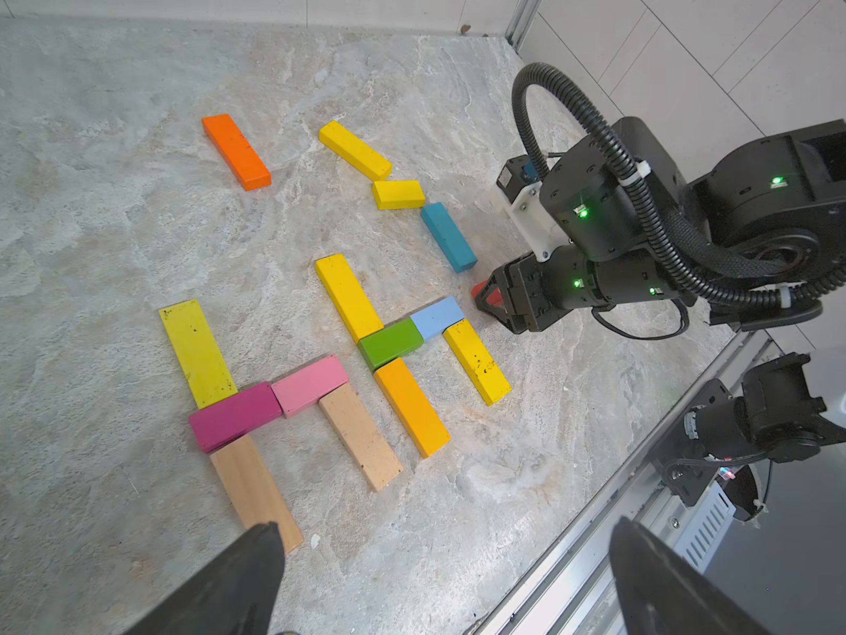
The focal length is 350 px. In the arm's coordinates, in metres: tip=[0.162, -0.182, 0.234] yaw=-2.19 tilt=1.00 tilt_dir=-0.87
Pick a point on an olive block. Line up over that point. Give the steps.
Olive block: pixel (197, 353)
Spot straight below the gripper: (346, 534)
Gap right in the image ≈ -0.135 m
Gap up in the image ≈ 0.122 m
Image right, in the arm's axes = (cos(yaw), sin(yaw)) = (cos(-2.19), sin(-2.19)) = (-0.580, -0.814)
Image up, in the arm's axes = (-sin(yaw), cos(yaw)) = (0.814, -0.580)
Move = gap right × image right + gap up × image up = -0.135 × (-0.580, -0.814) + 0.122 × (0.814, -0.580) = (0.178, 0.039) m
Target = tip + move = (0.162, -0.182) + (0.178, 0.039) = (0.340, -0.143) m
Distance to move = √(0.178² + 0.039²) = 0.182 m
Lined up before the move (within 0.02 m)? 0.182 ≥ 0.02, so no
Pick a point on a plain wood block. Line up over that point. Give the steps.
Plain wood block: pixel (255, 490)
Spot straight below the gripper: (346, 534)
Gap right in the image ≈ -0.071 m
Gap up in the image ≈ 0.027 m
Image right, in the arm's axes = (cos(yaw), sin(yaw)) = (cos(-2.19), sin(-2.19)) = (-0.580, -0.814)
Image up, in the arm's axes = (-sin(yaw), cos(yaw)) = (0.814, -0.580)
Move = gap right × image right + gap up × image up = -0.071 × (-0.580, -0.814) + 0.027 × (0.814, -0.580) = (0.063, 0.042) m
Target = tip + move = (0.162, -0.182) + (0.063, 0.042) = (0.225, -0.140) m
Distance to move = √(0.063² + 0.042²) = 0.076 m
Lined up before the move (within 0.02 m)? 0.076 ≥ 0.02, so no
